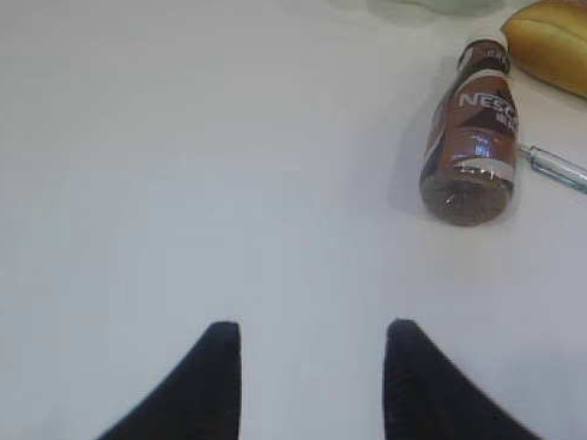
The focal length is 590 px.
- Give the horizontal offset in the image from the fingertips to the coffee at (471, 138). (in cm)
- 10.2 centimeters right, roughly.
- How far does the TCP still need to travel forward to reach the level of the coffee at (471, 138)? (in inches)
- Around 10.2 inches to go.
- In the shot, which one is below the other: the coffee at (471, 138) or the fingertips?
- In the shot, the fingertips are below the coffee at (471, 138).
